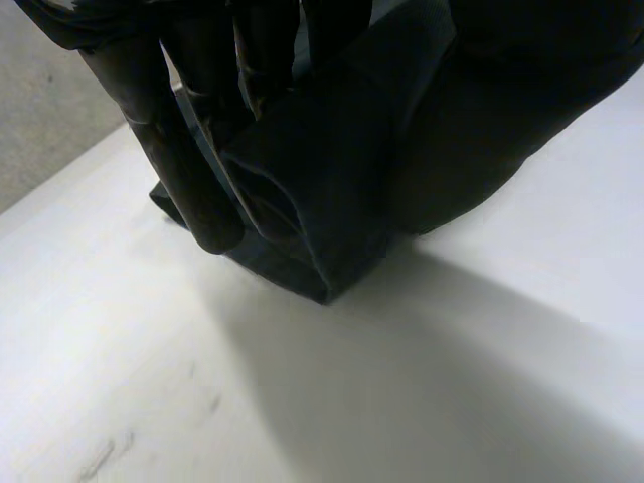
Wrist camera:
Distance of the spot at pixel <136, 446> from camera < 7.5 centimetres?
No

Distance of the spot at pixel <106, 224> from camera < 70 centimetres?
Yes

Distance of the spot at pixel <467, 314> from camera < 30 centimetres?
Yes

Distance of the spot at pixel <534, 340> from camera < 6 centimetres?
No

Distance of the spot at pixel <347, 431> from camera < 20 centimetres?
Yes

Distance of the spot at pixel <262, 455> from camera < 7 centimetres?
No

